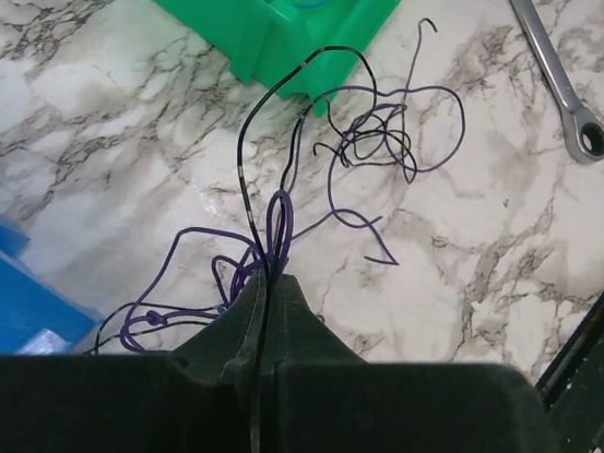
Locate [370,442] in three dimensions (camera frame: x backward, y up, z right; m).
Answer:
(-0.029, -0.015, 0.005)

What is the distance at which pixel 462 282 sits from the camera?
0.982 ft

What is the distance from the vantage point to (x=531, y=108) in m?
0.349

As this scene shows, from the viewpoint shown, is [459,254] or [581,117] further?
[581,117]

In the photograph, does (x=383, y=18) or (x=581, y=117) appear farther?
(x=581, y=117)

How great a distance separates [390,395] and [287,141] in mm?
256

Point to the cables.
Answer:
(378, 141)

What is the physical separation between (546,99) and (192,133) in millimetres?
290

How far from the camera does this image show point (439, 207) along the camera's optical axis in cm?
30.5

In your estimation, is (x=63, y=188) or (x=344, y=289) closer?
(x=63, y=188)

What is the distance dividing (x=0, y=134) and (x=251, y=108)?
0.142 metres

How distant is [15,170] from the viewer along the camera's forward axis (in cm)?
22.6

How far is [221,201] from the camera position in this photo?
10.13 inches

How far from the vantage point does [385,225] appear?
0.947 feet

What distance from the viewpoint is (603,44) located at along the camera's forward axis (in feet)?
1.279

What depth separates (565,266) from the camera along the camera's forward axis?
33.0cm

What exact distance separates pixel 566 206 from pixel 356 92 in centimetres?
19.3

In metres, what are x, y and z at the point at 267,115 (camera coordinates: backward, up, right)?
(-0.277, 0.072, -0.023)
